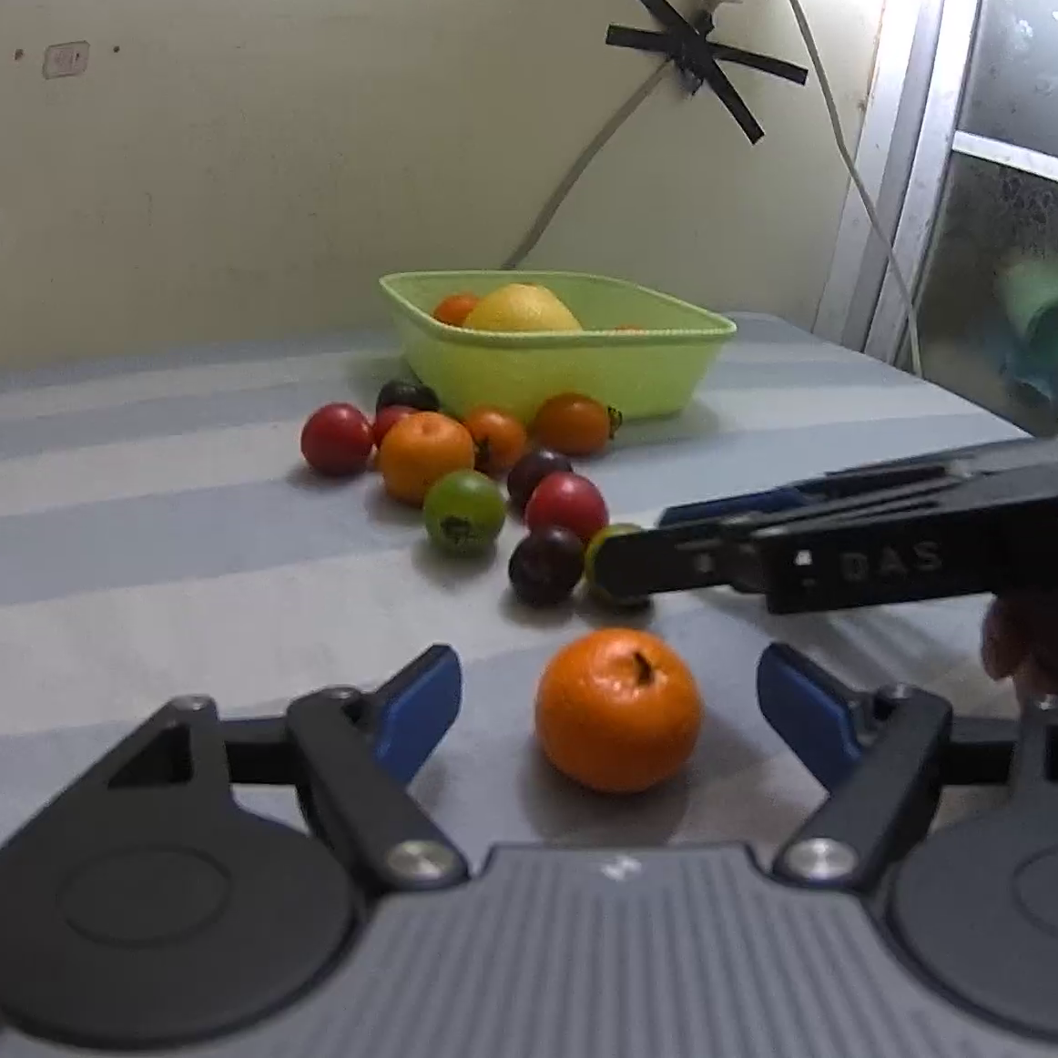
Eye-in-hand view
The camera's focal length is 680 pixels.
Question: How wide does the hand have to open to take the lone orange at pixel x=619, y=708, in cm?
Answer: That'd be about 3.7cm.

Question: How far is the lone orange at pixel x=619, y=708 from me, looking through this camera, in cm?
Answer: It's roughly 13.4cm from the lens.

